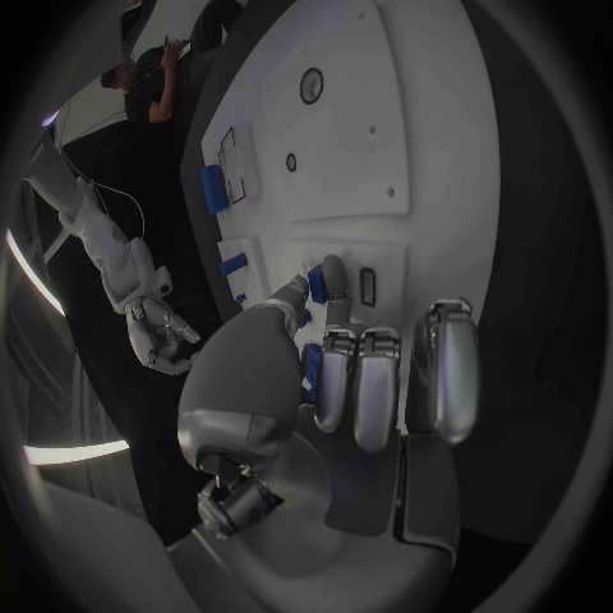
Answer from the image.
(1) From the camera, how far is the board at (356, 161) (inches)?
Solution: It's roughly 3.5 in from the lens.
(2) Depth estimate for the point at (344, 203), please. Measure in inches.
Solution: 4.2 in or so.
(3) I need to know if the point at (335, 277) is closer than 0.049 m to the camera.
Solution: no
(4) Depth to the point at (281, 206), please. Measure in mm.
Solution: Looks like 164 mm.
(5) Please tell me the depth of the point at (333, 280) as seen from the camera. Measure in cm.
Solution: Maybe 12.2 cm.
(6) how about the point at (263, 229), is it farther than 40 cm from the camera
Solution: no
